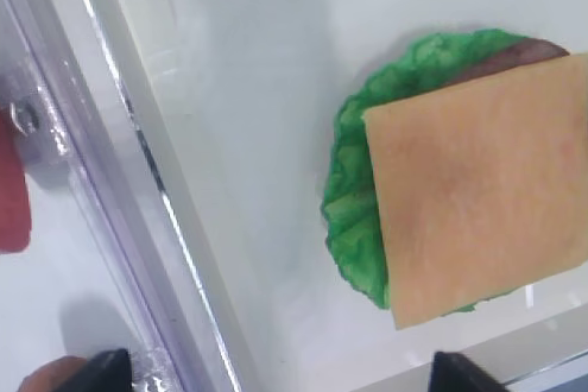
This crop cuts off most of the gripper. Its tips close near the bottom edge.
Input: Compared with the jaws, is the tray @ (253, 290) on the left or the right? Format: JSON
Output: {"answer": "left"}
Input: does the cheese @ (481, 185) fall within 30 cm of gripper tips
Format: JSON
Output: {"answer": true}
Input: fingertips to the tray @ (253, 290), forward component along the tool axis only (centimetres)? Format: JSON
Output: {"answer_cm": 13.8}
